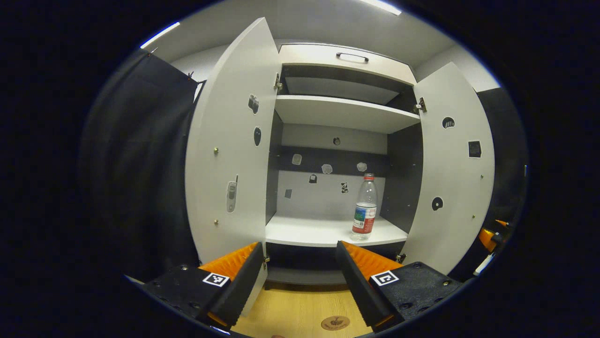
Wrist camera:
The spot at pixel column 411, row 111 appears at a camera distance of 39 cm.
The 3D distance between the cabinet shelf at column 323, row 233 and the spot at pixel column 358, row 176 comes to 33 cm.
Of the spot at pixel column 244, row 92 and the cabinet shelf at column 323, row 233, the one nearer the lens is the spot at pixel column 244, row 92.
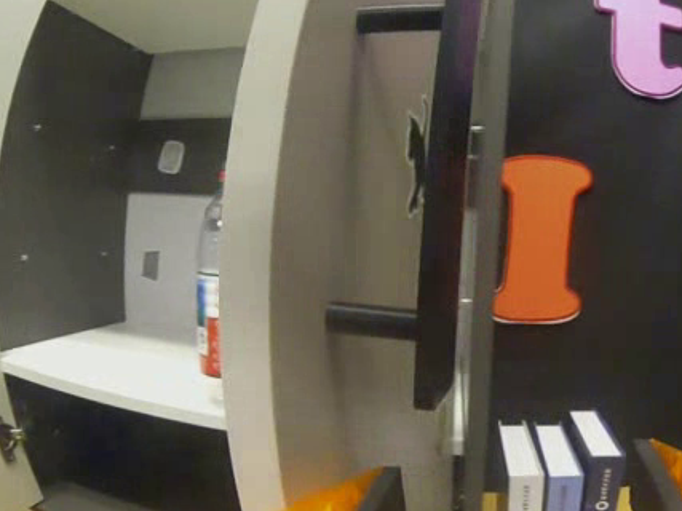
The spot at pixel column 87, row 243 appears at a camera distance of 60 cm.
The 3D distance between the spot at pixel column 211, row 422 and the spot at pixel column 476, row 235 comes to 26 cm.
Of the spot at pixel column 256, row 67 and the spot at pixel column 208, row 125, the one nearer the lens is the spot at pixel column 256, row 67.
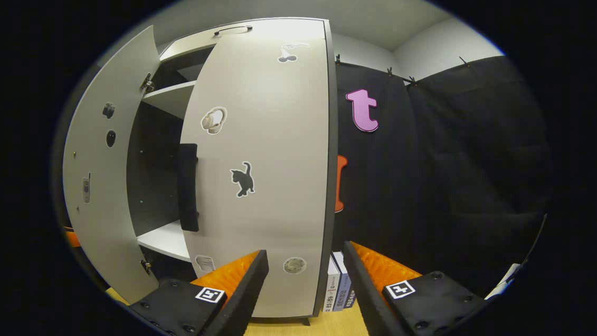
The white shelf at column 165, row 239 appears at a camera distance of 30 cm.
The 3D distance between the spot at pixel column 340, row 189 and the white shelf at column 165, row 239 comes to 70 cm.
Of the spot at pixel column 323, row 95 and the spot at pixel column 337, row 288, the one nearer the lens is the spot at pixel column 323, row 95.
